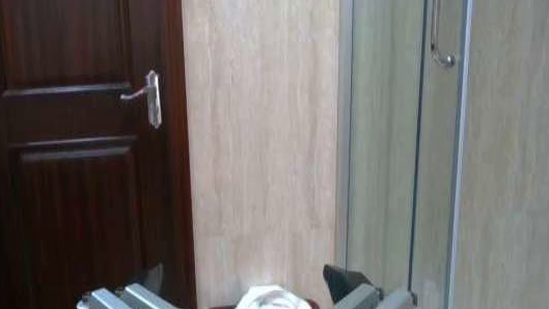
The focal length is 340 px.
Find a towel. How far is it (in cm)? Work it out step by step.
Position in the image: (271, 299)
Endpoints: (241, 299), (304, 299)
Size in pixels = 304 − 241 = 63 px
True size ≈ 21.1 cm
Distance = focal length × true size ÷ size in pixels = 340 × 21.1 ÷ 63 = 113.9 cm
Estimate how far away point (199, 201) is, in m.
1.134
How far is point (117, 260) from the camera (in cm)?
124.7
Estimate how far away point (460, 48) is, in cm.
66.0
